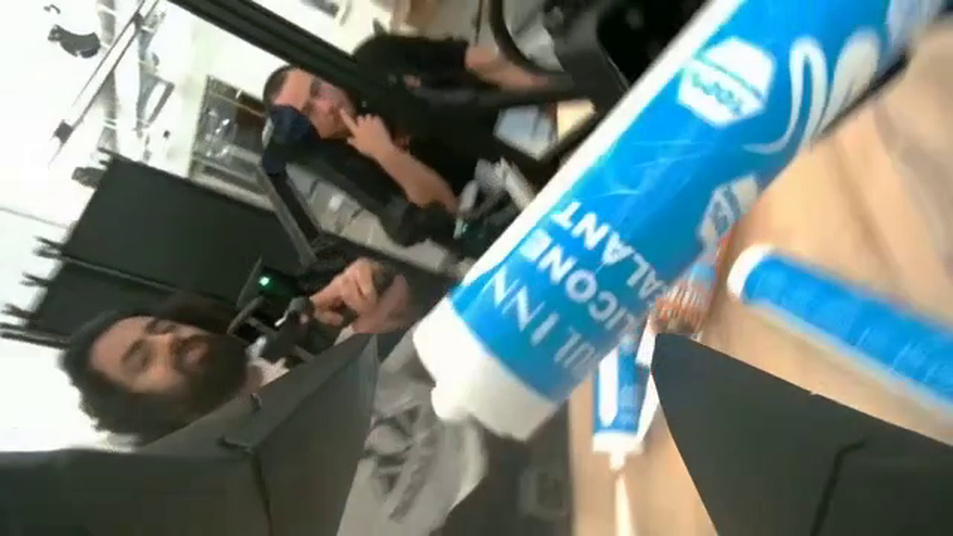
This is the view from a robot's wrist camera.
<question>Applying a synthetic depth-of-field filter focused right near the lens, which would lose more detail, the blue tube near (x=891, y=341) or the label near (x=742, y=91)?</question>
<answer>the blue tube</answer>
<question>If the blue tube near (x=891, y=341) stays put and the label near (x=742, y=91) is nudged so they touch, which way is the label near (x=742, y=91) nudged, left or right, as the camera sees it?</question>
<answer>right</answer>
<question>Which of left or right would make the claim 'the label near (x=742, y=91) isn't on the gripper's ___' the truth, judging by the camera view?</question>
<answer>left</answer>
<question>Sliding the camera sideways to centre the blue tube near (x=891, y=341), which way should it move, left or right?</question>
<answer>right</answer>
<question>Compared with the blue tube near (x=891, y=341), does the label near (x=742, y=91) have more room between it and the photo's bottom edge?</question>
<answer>yes</answer>
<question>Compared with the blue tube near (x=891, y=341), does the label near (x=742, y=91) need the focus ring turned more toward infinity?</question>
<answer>no</answer>
